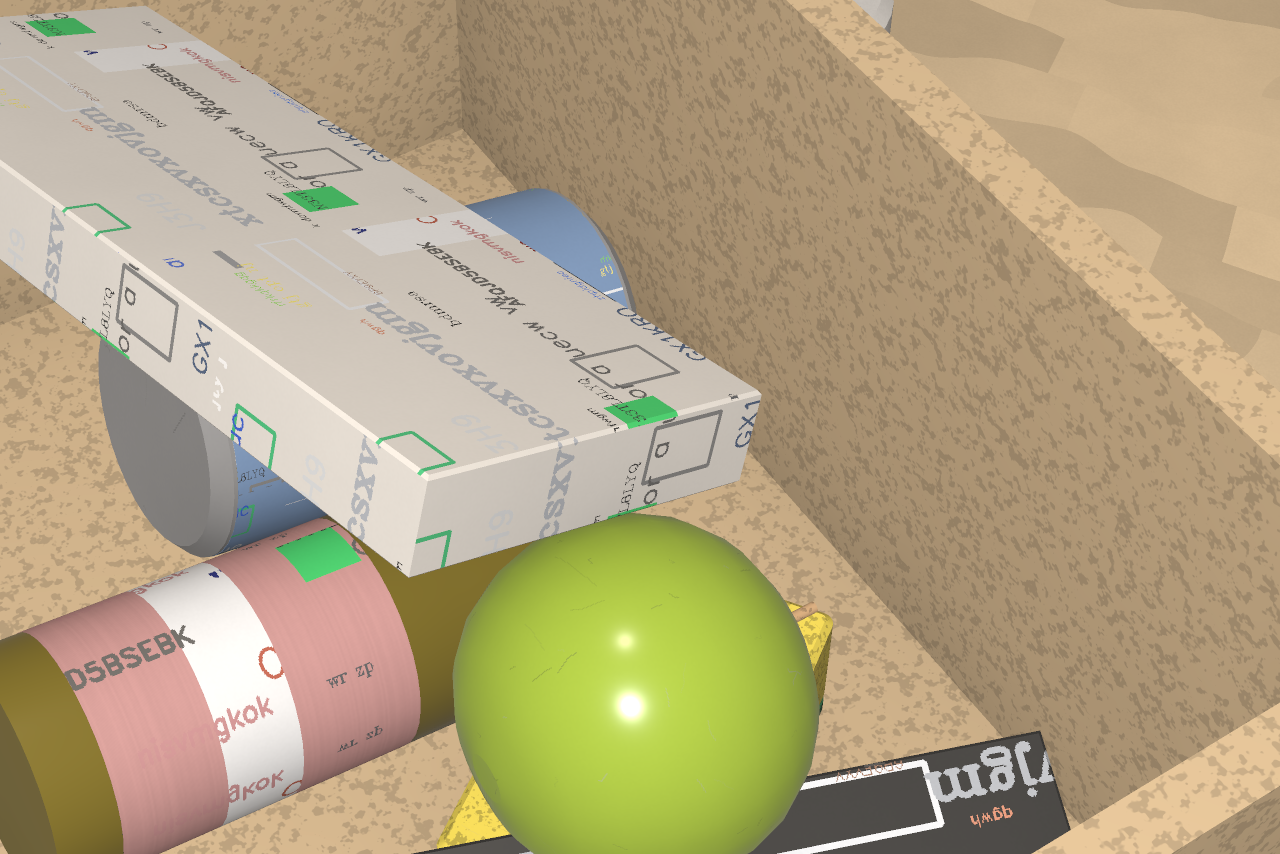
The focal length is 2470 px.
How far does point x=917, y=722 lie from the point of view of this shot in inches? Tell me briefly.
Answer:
The depth is 25.6 in.
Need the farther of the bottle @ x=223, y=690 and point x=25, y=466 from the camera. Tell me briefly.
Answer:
Point x=25, y=466 is further away.
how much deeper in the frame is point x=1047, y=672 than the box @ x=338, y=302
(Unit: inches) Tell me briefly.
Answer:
The gap is 3.8 in.
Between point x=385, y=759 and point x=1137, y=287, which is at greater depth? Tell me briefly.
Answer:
Point x=385, y=759 is more distant.
